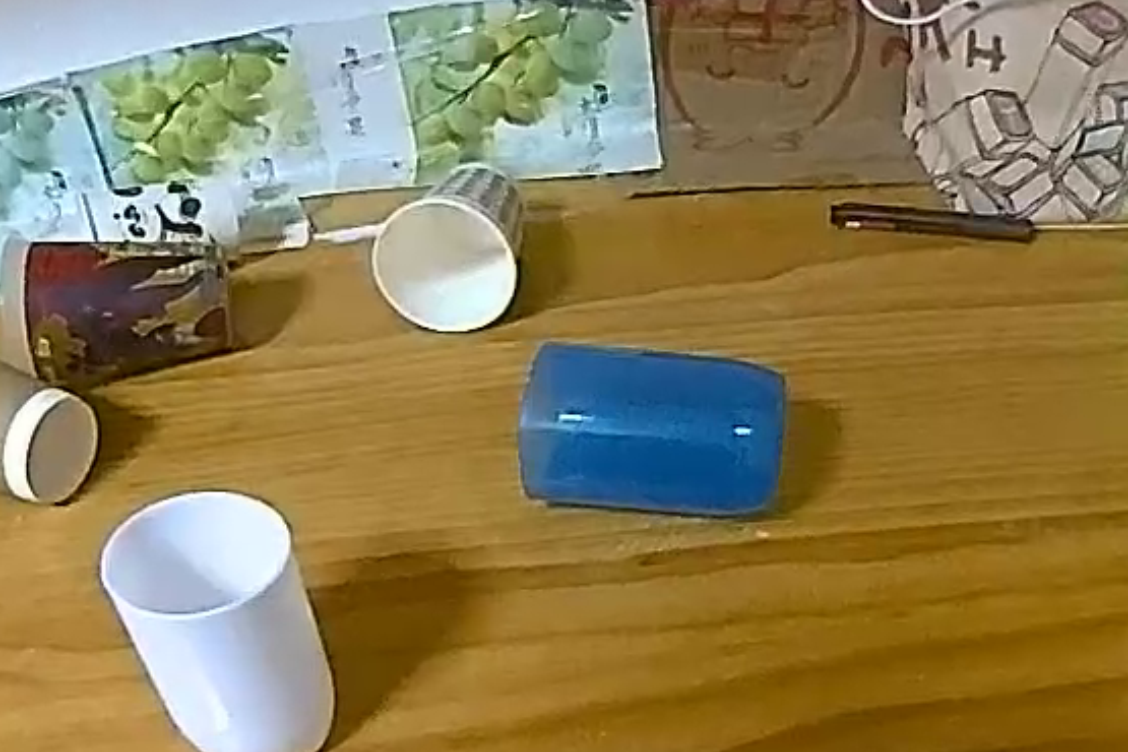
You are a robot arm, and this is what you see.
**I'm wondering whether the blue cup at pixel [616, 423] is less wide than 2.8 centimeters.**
no

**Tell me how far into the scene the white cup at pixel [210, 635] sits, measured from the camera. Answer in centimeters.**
Maybe 38.7 centimeters.

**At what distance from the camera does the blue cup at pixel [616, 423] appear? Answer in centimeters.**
It's 47.9 centimeters away.

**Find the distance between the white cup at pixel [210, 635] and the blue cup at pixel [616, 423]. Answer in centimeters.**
Roughly 18.2 centimeters in a straight line.

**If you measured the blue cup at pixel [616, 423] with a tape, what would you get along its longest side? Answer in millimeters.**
Around 102 millimeters, longest side.

